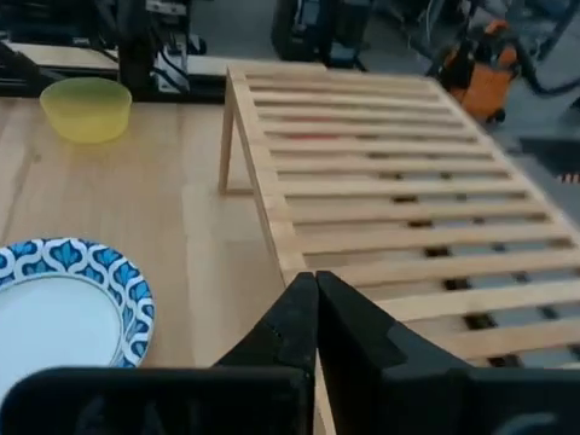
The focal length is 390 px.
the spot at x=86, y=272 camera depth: 358 mm
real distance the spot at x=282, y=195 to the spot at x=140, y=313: 163 mm
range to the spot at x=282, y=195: 264 mm
